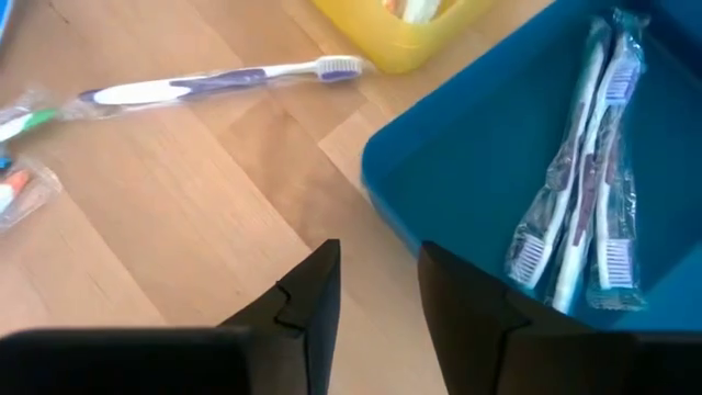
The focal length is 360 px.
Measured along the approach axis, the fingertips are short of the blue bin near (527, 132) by 14 cm.
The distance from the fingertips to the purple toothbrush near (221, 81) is 18 cm.
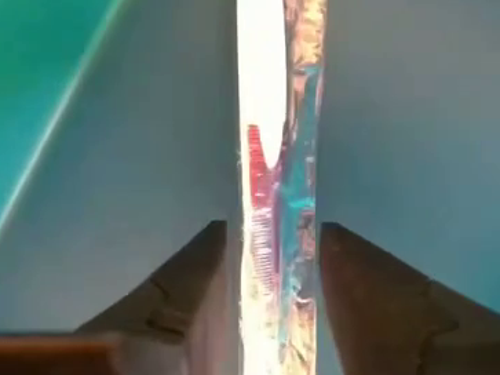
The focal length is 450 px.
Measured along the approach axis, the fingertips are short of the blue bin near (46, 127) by 3 cm.
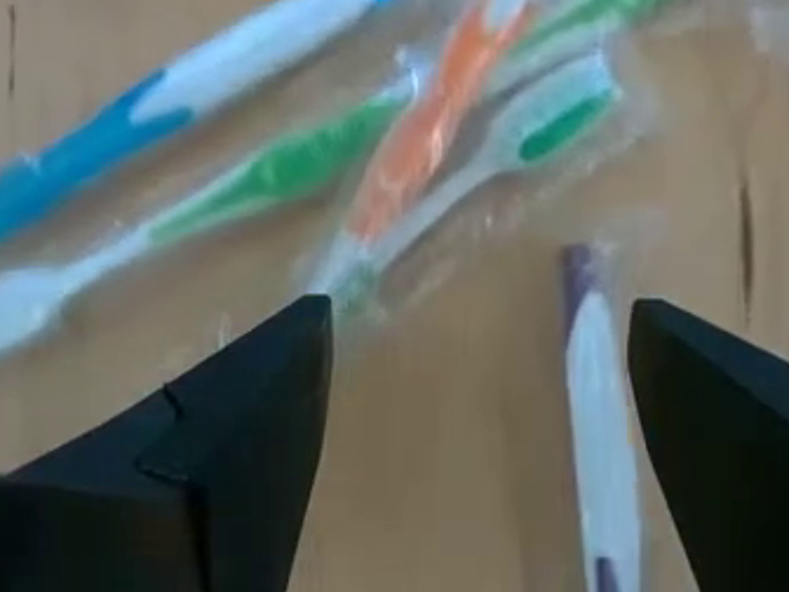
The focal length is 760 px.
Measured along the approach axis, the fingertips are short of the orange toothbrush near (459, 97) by 6 cm.
